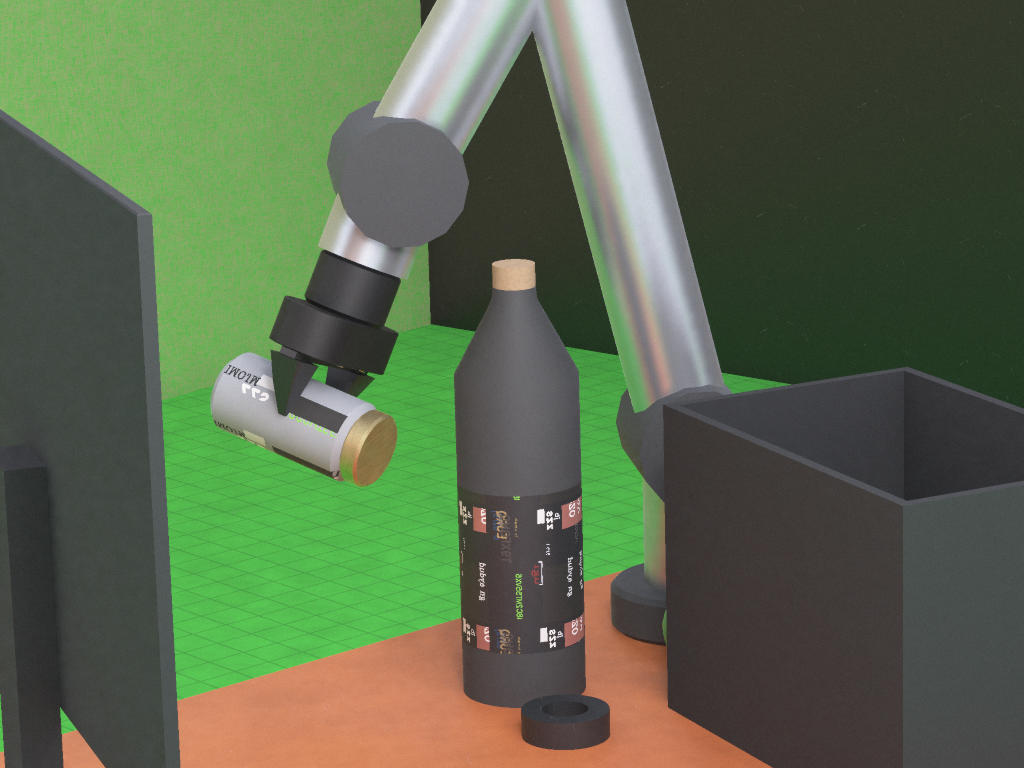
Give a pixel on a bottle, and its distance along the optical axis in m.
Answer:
(519,501), 2.426 m

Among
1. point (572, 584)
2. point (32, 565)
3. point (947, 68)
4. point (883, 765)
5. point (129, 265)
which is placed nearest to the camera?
point (129, 265)

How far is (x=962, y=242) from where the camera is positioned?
5580 mm

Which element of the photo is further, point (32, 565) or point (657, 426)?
point (657, 426)

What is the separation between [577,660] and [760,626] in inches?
7.82

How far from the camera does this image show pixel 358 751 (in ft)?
7.823

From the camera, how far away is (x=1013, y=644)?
7.229ft

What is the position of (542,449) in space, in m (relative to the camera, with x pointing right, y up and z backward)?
(0.021, -0.045, -2.421)

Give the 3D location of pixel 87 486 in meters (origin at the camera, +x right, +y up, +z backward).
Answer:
(-0.238, -0.058, -1.959)

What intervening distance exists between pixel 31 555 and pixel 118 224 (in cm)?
31.8

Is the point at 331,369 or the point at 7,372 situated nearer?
the point at 7,372

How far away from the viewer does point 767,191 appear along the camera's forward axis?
581.2 centimetres

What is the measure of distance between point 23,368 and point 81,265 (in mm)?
199

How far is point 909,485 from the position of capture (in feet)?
8.178

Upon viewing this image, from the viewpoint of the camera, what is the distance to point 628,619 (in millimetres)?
2601

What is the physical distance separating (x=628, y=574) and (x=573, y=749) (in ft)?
0.966

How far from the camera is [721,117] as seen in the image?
584.3cm

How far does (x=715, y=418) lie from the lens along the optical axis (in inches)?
95.07
